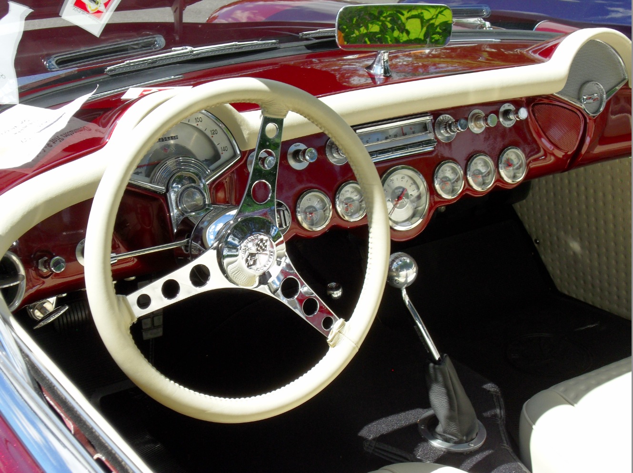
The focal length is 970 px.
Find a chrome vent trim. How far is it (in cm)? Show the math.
Location: (105, 52)
Opposite edges: (44, 63), (163, 40)
Apparent size = √((163 - 44)² + (63 - 40)²) = 121 px
Actual size ≈ 17.6 cm
Depth = focal length × actual size / apparent size = 970 × 17.6 / 121 = 141.1 cm
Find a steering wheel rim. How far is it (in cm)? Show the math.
Location: (119, 306)
Opposite edges: (203, 417), (256, 80)
Apparent size = √((256 - 203)² + (417 - 80)²) = 341 px
Actual size ≈ 37.3 cm
Depth = focal length × actual size / apparent size = 970 × 37.3 / 341 = 106.1 cm
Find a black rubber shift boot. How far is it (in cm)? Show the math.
Location: (450, 403)
Opposite edges: (437, 363), (463, 442)
Apparent size = √((463 - 437)² + (442 - 363)²) = 83 px
Actual size ≈ 12.9 cm
Depth = focal length × actual size / apparent size = 970 × 12.9 / 83 = 150.8 cm
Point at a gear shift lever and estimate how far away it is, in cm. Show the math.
Location: (438, 378)
Opposite edges: (396, 253), (463, 452)
Apparent size = √((463 - 396)² + (452 - 253)²) = 210 px
Actual size ≈ 32.7 cm
Depth = focal length × actual size / apparent size = 970 × 32.7 / 210 = 151.0 cm
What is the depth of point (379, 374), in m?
1.79
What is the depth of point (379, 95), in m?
1.34
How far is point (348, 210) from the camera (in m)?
1.41
